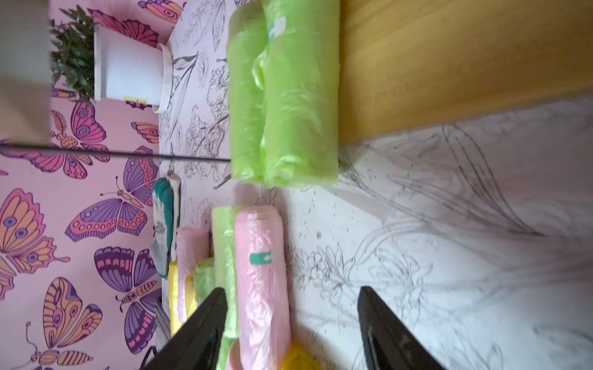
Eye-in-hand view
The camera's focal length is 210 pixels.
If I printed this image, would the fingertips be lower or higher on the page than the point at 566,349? higher
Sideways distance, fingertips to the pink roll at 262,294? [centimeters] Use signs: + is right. -2.6
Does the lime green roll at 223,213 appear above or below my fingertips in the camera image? above
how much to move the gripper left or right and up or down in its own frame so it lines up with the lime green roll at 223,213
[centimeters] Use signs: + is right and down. [-7.8, 4.8]
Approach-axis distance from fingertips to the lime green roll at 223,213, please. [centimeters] 13.3
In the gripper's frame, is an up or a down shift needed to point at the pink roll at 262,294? down
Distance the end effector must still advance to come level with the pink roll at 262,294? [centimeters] 5.9
